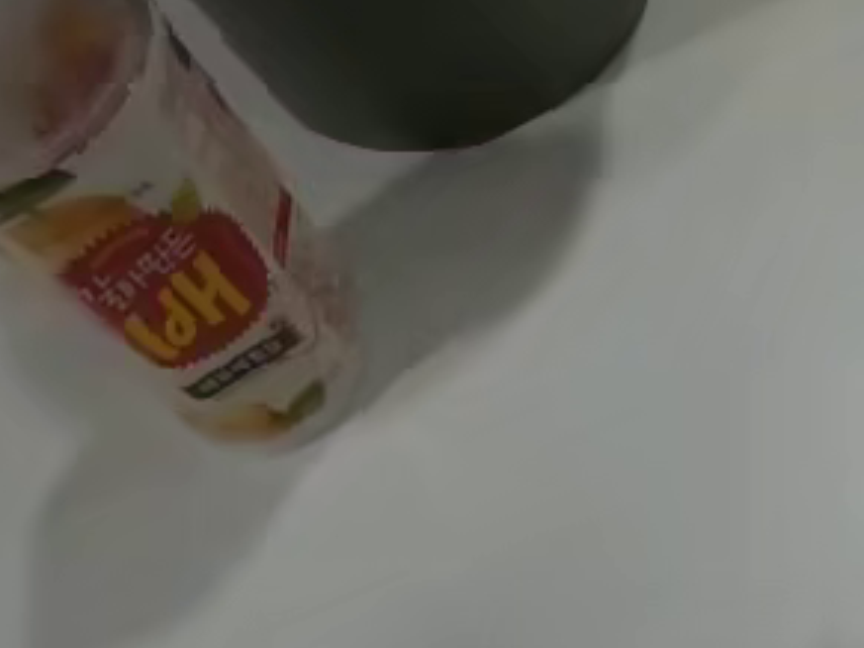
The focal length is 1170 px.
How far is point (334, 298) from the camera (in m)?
0.347
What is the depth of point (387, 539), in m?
0.341
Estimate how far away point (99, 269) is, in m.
0.268
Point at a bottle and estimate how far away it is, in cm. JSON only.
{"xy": [28, 81], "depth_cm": 22.9}
